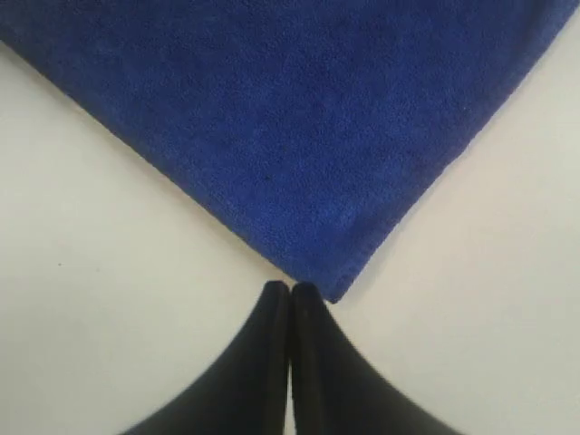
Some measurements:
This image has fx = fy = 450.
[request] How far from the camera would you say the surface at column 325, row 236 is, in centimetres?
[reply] 21.6cm
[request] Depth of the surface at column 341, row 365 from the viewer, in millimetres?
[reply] 78mm
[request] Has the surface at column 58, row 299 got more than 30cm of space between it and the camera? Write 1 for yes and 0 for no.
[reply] 0
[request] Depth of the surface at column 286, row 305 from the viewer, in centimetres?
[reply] 10.0cm
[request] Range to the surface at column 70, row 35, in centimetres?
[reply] 22.0cm
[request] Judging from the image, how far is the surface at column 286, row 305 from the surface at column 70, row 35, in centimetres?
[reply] 19.1cm
